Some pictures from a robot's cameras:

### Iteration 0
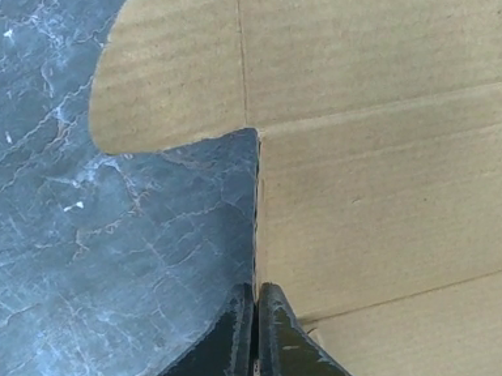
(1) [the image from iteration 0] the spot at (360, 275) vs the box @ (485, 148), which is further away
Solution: The spot at (360, 275) is the more distant one.
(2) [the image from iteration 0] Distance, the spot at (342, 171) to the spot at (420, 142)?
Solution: Looks like 1.0 inches.

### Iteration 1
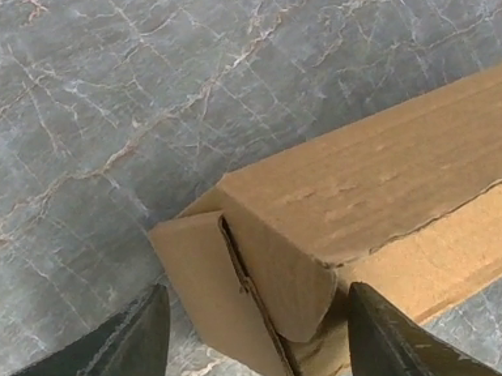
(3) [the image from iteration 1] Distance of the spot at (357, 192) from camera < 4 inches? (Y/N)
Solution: N
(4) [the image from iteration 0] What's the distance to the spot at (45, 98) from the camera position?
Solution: I'd say 10.4 inches.
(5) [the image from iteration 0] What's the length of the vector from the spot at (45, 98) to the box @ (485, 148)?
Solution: 7.5 inches or so.
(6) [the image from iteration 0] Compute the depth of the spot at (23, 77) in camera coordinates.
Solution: That's 10.4 inches.
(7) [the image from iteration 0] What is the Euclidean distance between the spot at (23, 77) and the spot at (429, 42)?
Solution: roughly 7.5 inches
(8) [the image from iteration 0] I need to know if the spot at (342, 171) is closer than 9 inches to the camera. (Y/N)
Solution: Y
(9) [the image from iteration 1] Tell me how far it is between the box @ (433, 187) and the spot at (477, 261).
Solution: Roughly 1.5 inches.
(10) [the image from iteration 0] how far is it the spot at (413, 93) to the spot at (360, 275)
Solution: It comes to 3.0 inches.
